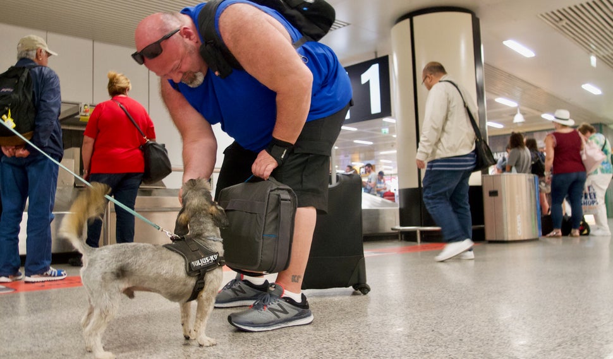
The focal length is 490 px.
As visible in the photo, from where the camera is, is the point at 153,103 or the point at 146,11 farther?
the point at 153,103

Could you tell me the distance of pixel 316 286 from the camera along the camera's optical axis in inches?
97.3

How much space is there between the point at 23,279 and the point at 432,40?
602 centimetres

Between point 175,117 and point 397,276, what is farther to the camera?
point 397,276

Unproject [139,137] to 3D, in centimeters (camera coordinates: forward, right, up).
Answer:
(401, -138, 35)

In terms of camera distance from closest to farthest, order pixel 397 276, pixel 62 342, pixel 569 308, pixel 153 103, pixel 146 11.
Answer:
pixel 62 342, pixel 569 308, pixel 397 276, pixel 146 11, pixel 153 103

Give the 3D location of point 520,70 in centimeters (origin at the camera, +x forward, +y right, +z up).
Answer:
(1140, 503, 255)

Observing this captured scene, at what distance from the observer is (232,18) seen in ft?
5.46

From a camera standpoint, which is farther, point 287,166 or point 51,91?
point 51,91

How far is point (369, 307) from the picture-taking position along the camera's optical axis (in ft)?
7.16

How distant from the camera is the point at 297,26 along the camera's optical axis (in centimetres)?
199

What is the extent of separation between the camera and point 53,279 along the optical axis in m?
3.50

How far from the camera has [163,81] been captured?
2.12 meters

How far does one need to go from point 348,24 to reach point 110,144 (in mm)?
5240

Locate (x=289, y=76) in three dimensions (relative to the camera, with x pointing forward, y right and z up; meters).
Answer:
(1.69, -0.06, 0.36)

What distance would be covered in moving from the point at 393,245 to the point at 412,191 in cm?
93

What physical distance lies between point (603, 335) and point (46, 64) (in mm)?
3770

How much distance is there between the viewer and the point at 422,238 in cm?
720

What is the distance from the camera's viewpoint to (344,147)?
2102cm

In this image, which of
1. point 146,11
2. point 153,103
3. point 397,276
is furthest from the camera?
point 153,103

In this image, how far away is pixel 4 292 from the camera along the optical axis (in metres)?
2.97

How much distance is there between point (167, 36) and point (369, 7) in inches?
243

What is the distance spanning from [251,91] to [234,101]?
0.08 metres
